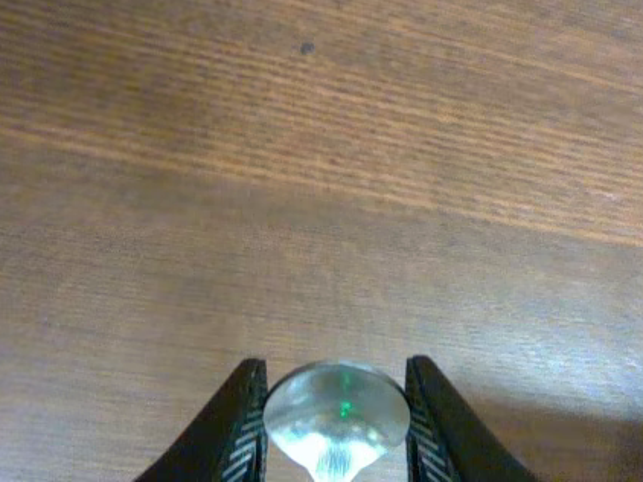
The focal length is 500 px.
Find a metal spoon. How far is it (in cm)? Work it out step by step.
Pixel: (337, 414)
Edge pixels: (285, 453), (388, 376)
Size in pixels = sqrt((388 - 285)**2 + (453 - 376)**2) = 129 px
True size ~ 2.6 cm
Distance = focal length * true size / size in pixels = 500 * 2.6 / 129 = 10.1 cm
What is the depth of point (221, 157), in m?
0.148
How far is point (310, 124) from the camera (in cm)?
15.0
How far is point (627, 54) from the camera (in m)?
0.159
